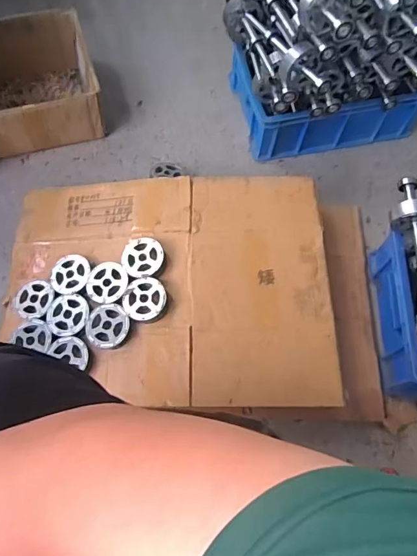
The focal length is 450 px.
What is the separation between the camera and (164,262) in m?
0.828

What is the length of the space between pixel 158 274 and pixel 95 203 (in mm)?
230

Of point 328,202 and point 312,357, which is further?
point 328,202

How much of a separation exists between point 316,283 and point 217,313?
0.190m

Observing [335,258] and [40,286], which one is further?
[335,258]

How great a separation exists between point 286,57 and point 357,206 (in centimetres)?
37.9

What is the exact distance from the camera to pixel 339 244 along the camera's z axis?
0.960 m

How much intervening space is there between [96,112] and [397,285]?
72.4cm

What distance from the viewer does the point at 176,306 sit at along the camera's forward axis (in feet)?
2.638

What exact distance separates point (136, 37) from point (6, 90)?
0.612 meters

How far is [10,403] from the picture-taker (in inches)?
14.66

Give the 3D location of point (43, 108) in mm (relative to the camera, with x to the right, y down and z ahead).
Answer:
(-359, -370, 933)

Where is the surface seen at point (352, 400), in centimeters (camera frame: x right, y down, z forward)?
(26.0, 22.0, 84.3)

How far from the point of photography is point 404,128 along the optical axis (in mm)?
1048

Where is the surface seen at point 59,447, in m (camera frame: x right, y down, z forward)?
(-0.077, 0.087, 0.236)

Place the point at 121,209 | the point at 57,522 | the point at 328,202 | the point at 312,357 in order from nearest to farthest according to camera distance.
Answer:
the point at 57,522 < the point at 312,357 < the point at 121,209 < the point at 328,202

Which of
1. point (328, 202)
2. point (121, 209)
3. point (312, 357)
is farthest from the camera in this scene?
point (328, 202)

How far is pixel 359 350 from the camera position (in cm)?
87.8

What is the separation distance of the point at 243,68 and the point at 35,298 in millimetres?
662

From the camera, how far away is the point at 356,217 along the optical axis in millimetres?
992

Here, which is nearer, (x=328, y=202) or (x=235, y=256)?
(x=235, y=256)

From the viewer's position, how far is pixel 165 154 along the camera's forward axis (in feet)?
3.453

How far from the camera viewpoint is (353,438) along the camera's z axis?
0.838 m
